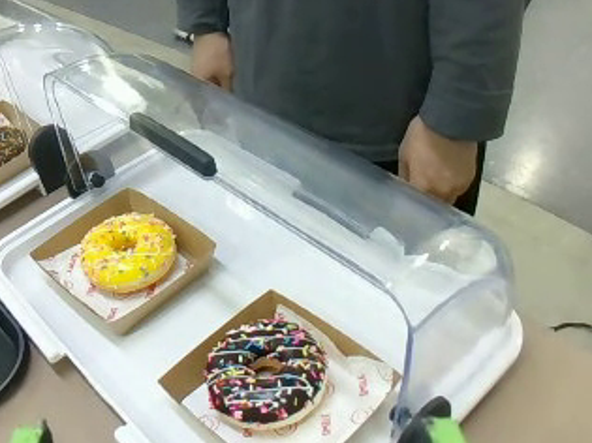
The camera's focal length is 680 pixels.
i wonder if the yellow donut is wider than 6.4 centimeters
yes

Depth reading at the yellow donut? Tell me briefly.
The distance between the lens and the yellow donut is 62.7 centimeters.

